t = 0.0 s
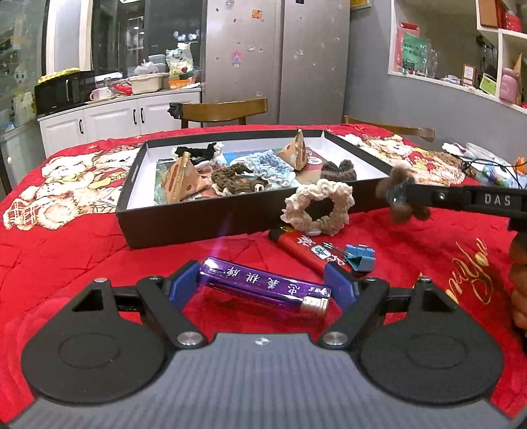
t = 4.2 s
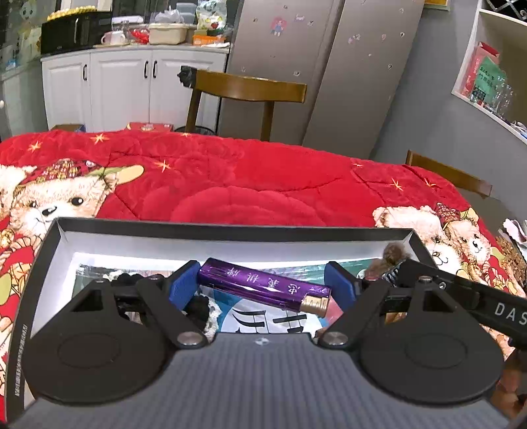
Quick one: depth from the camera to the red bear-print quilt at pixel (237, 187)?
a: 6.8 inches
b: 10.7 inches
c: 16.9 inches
b
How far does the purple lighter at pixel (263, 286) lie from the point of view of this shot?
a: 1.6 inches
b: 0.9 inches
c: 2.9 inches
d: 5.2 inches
d
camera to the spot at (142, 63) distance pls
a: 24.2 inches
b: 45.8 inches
b
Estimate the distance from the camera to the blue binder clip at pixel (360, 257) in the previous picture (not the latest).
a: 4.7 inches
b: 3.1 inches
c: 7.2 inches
c
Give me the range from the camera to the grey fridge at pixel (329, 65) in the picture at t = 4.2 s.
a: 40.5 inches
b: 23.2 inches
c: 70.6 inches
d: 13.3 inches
a
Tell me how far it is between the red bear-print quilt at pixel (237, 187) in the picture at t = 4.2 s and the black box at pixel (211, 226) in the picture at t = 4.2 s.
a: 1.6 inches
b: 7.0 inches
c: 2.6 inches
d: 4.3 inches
d
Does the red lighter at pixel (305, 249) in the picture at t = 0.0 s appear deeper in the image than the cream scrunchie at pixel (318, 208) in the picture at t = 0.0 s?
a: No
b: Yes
a
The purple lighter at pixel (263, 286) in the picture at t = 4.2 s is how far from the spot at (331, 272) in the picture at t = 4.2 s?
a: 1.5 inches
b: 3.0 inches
a
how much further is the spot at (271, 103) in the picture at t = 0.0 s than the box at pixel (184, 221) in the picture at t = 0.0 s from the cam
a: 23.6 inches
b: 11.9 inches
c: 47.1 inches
c
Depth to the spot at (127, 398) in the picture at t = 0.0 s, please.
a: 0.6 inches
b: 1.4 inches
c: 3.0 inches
b
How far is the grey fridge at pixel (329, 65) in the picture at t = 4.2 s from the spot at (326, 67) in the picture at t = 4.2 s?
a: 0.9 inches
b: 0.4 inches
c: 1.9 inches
a
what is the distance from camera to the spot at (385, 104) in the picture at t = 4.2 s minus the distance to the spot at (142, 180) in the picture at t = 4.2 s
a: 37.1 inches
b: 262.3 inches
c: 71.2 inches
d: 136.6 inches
a
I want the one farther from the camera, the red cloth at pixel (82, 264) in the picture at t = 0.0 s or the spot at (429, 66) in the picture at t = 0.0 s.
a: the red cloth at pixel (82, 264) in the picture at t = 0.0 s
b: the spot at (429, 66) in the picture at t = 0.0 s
b
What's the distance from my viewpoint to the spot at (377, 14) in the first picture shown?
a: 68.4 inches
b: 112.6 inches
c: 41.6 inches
c
